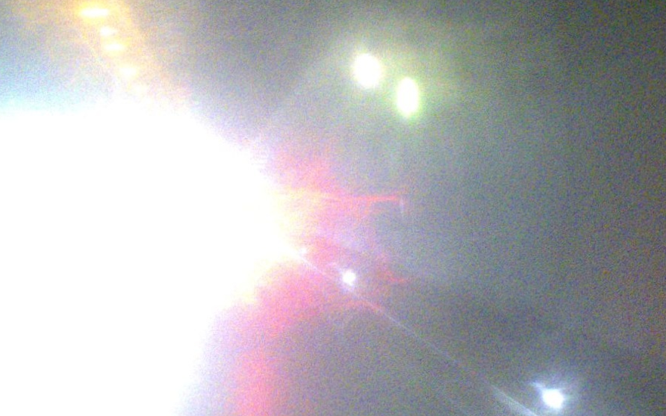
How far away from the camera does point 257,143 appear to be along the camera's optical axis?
25.9m

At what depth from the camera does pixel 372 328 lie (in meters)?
25.8

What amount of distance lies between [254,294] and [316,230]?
0.91 metres

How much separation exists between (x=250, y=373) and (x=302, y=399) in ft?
1.95

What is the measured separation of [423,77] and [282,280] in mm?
15157

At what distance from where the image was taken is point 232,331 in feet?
85.2

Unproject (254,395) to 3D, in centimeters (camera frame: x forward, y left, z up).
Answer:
(2594, 80, -189)

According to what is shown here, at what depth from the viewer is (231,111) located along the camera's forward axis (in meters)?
25.9

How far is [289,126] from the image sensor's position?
25.9 meters

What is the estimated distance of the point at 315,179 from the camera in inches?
1024

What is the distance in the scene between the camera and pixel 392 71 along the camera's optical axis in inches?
1872

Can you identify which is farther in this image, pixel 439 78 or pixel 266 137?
pixel 439 78

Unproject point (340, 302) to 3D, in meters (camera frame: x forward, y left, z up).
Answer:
(25.79, -0.07, -0.95)

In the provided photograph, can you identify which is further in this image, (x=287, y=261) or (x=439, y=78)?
(x=439, y=78)

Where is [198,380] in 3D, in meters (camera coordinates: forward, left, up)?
(25.97, 1.37, -1.74)

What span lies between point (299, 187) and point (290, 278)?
910 millimetres

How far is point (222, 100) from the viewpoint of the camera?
25933 mm

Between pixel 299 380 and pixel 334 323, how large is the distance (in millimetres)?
680

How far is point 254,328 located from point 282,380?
0.60 metres

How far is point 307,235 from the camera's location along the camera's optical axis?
2612 centimetres
